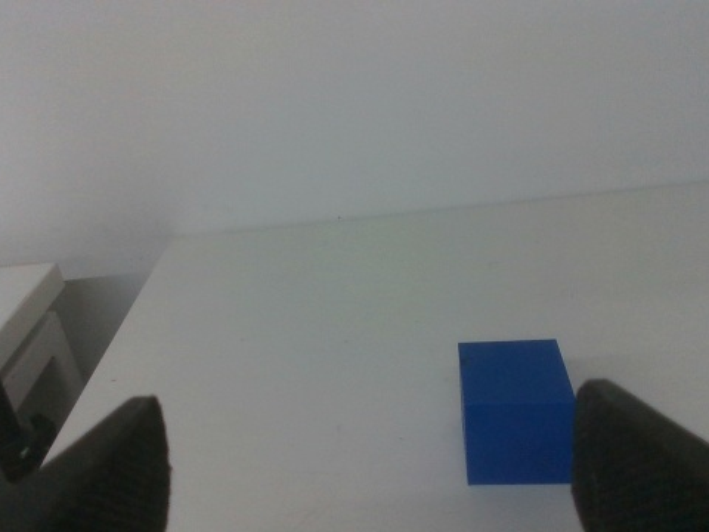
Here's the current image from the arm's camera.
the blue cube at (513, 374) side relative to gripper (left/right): right
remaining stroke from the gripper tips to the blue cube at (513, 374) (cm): 17.9
